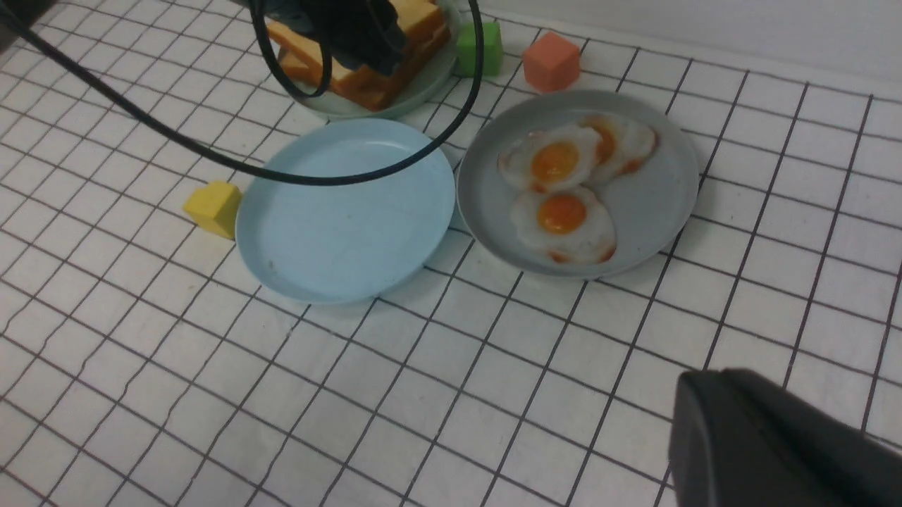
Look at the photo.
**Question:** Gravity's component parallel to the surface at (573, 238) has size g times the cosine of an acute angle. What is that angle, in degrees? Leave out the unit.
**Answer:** 89

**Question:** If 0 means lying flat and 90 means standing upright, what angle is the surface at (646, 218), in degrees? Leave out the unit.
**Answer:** 1

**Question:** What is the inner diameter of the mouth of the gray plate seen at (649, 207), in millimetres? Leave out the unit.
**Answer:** 172

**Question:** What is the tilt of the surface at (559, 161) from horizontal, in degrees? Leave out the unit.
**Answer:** 20

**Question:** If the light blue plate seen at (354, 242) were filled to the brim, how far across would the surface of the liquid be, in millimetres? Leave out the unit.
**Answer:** 173

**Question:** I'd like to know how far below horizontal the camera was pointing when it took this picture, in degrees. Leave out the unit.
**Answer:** 57

